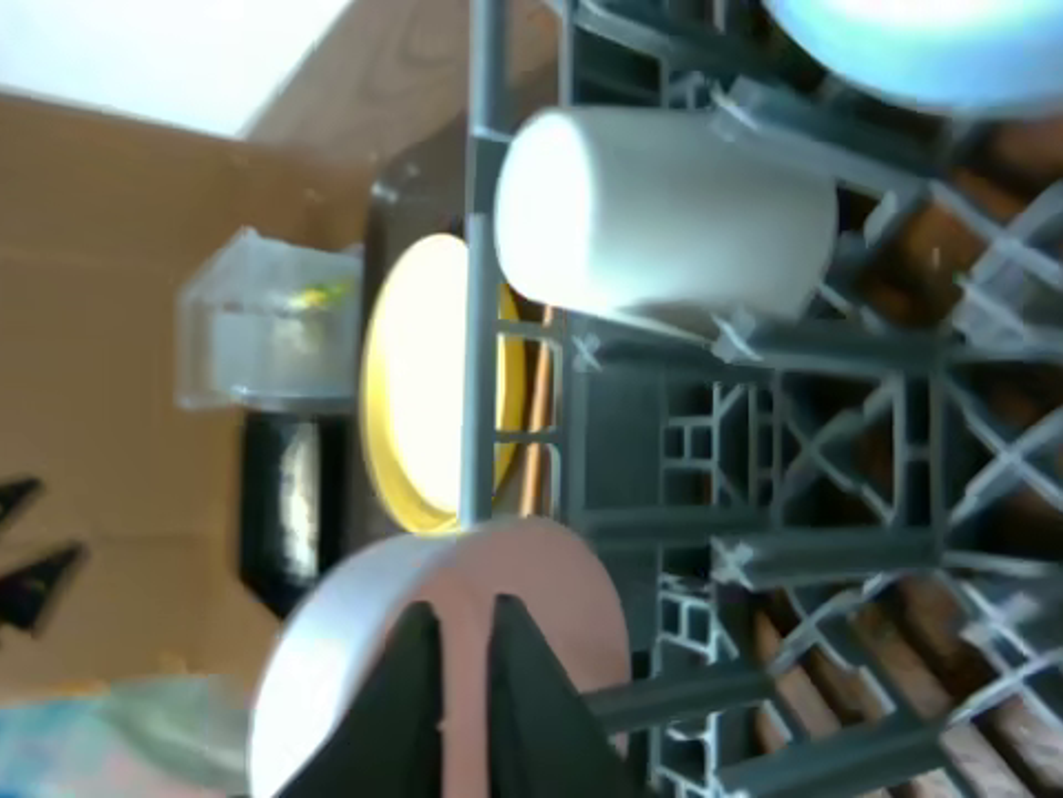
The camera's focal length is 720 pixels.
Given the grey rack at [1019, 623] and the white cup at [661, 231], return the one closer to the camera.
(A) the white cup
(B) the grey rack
(B)
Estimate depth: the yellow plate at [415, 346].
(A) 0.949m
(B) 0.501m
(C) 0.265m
(B)
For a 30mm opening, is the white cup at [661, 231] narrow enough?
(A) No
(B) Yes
(A)
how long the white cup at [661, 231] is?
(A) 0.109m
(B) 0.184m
(A)
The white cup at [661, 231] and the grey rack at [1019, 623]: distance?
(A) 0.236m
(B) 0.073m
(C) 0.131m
(C)
